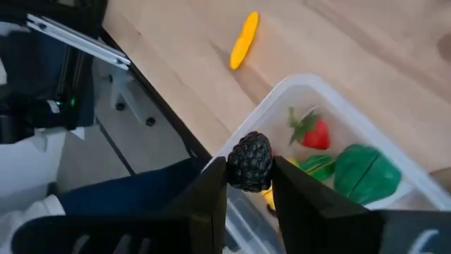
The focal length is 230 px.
Please tell me whether the dark berry at <250, 161> or the red berry at <316, 134> is farther from the camera. -> the red berry
